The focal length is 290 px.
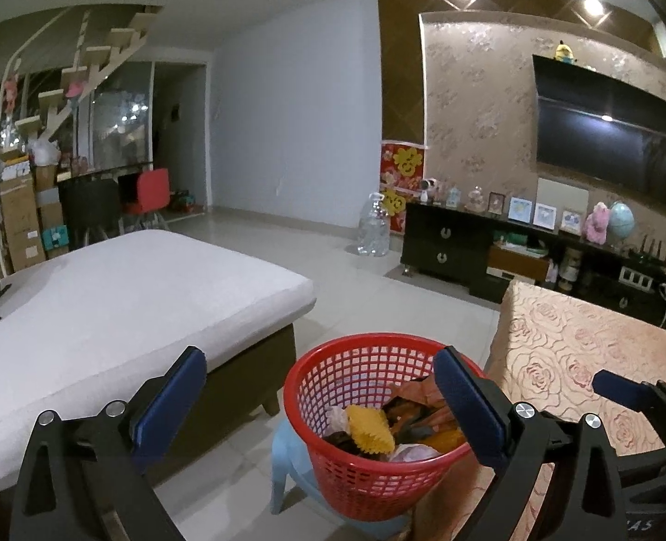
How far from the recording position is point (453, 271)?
1.482m

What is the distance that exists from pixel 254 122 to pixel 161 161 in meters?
2.487

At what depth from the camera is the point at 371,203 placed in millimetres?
1945

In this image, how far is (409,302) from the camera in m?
1.379

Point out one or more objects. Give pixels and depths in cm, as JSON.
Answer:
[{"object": "red basket", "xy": [364, 427], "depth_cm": 23.9}, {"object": "low blue stool", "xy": [285, 454], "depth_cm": 35.5}, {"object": "white cushioned bench", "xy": [101, 298], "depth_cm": 42.4}]

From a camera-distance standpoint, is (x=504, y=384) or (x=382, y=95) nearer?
(x=504, y=384)

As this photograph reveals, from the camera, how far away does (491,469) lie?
209mm

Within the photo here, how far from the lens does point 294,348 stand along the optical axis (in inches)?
25.17

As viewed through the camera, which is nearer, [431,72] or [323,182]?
[431,72]

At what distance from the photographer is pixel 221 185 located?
326.8cm

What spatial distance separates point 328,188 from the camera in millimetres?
2367

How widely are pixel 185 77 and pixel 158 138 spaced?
1.309 m

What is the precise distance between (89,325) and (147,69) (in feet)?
11.627

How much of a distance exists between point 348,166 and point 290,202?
751 mm

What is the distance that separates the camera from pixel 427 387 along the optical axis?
253 mm

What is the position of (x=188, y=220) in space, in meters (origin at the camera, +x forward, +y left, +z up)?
(3.131, 1.750, 0.610)

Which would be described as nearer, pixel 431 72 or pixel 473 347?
pixel 473 347

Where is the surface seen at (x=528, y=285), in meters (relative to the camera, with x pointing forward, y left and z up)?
(0.639, -0.527, -0.038)
